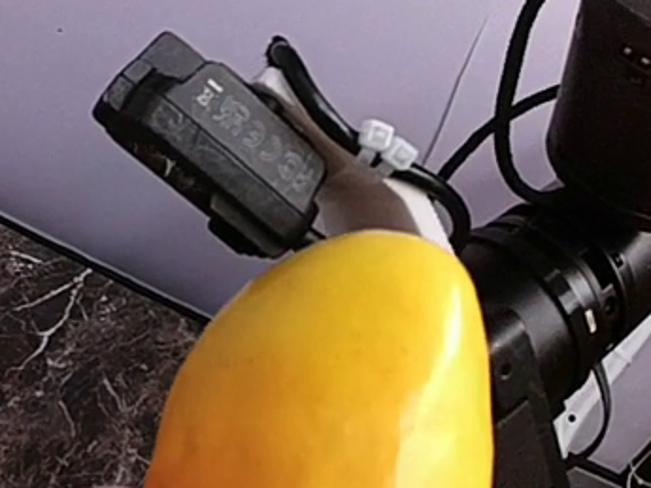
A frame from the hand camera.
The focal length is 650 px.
The spot at (x=302, y=253) or the spot at (x=16, y=330): which one is nearer the camera?
(A) the spot at (x=16, y=330)
(B) the spot at (x=302, y=253)
B
How far does the spot at (x=342, y=36) lie from the point of view of this shot?
(A) 120.8 centimeters
(B) 30.7 centimeters
(C) 60.9 centimeters
(D) 15.5 centimeters
C
Compute the depth of the spot at (x=142, y=417) in camera coordinates.
(A) 54.7 centimeters
(B) 103.2 centimeters
A
Length of the straight line joining the spot at (x=595, y=162) and the spot at (x=34, y=398)?
(A) 33.5 centimeters
(B) 22.2 centimeters
(C) 76.3 centimeters
(D) 50.5 centimeters
D
the depth at the spot at (x=595, y=162)?
(A) 4.3 centimeters
(B) 8.3 centimeters
(C) 16.1 centimeters
C
